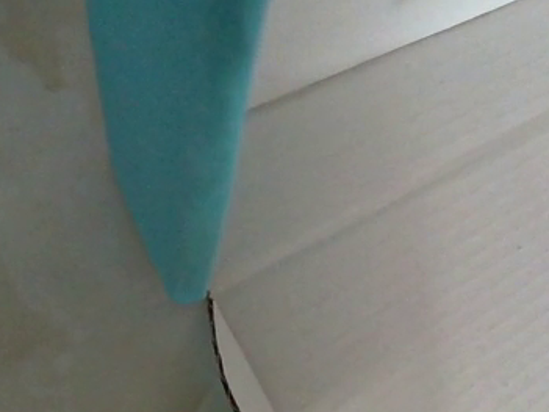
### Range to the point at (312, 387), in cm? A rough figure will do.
About 12 centimeters.

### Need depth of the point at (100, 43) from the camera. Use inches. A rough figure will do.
That's 4 inches.

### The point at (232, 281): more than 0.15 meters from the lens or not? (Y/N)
N

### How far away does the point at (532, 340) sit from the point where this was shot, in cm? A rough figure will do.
Looks like 13 centimeters.

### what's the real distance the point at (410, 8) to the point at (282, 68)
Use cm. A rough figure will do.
It comes to 3 centimeters.

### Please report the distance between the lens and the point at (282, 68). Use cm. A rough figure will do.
That's 12 centimeters.

